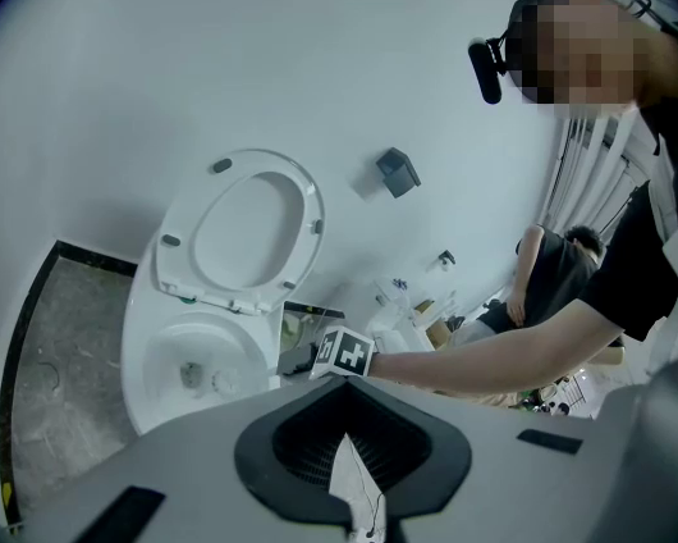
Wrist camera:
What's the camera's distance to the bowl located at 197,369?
Approx. 52.8 centimeters
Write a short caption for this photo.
Gripper camera view of a bathroom
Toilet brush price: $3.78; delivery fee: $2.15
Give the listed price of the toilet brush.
The toilet brush is priced at $3.78.
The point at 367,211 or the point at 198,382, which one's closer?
The point at 198,382
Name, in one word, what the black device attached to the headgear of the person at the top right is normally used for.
Recording
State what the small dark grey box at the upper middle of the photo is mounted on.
The white wall
